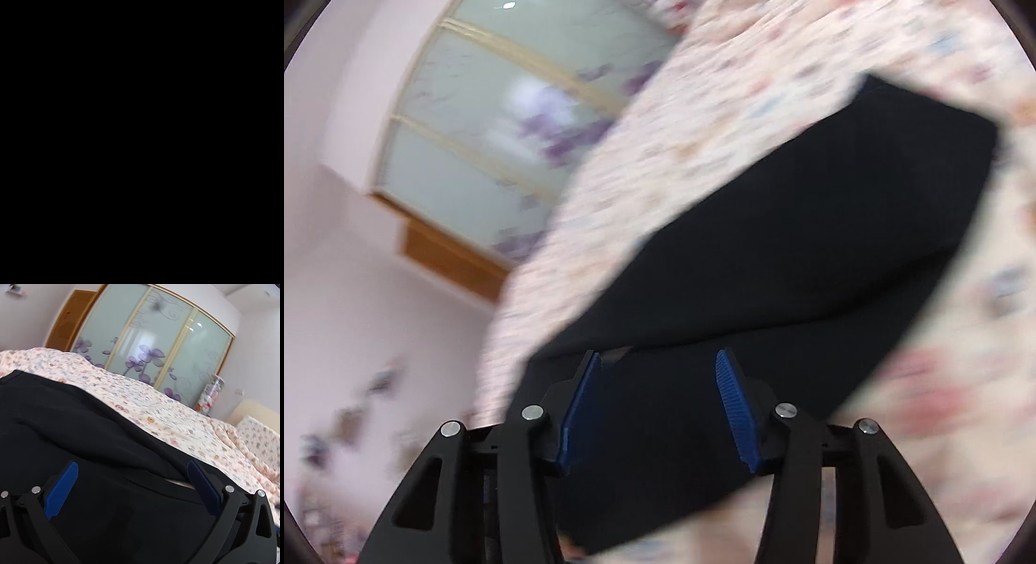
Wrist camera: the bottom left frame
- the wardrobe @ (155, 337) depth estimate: 1748 mm
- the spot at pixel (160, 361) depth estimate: 1903 mm
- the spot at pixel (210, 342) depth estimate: 1764 mm
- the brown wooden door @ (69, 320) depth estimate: 1836 mm
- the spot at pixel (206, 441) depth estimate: 621 mm
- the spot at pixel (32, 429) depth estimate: 141 mm
